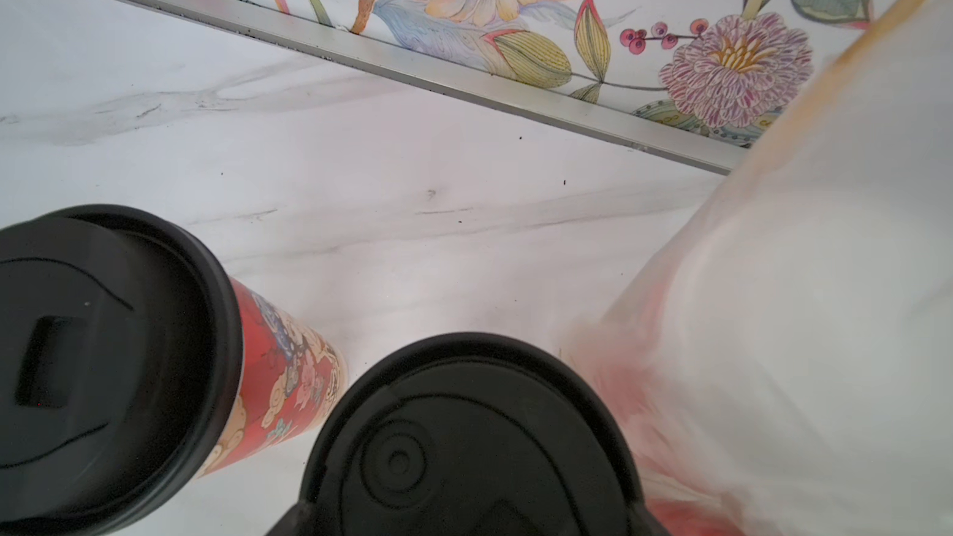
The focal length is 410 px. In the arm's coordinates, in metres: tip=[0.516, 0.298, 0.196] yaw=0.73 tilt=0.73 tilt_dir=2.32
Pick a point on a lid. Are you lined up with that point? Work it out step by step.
Lid: at (473, 479)
Spot straight below the gripper: (468, 531)
Error right in the image ≈ 0.001 m
Error up in the image ≈ 0.011 m
Image right, in the arm's axes = (cos(yaw), sin(yaw)) = (cos(0.73), sin(0.73)) = (0.745, 0.667)
Image up, in the arm's axes = (-sin(yaw), cos(yaw)) = (-0.667, 0.745)
Move = error right * image right + error up * image up = 0.001 * (0.745, 0.667) + 0.011 * (-0.667, 0.745) = (-0.007, 0.009) m
Goal = tip + move = (0.516, 0.298) + (-0.007, 0.009) = (0.509, 0.307) m
Length of the move = sqrt((-0.007)^2 + 0.009^2) = 0.011 m
Lined up (within 0.02 m)? 0.011 < 0.02, so yes
